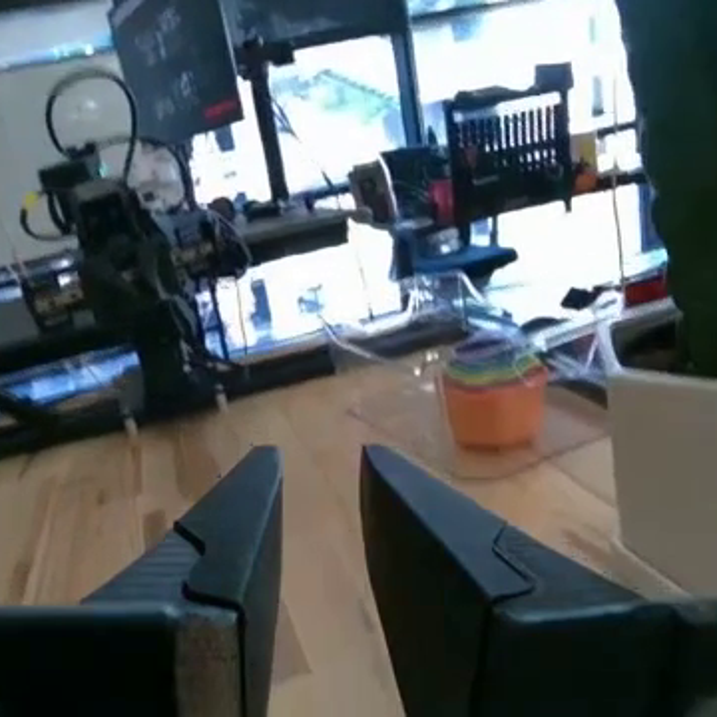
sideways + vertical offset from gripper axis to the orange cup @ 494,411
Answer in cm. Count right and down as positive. 17.0, 16.2
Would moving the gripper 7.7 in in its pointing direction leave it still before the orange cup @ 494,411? yes
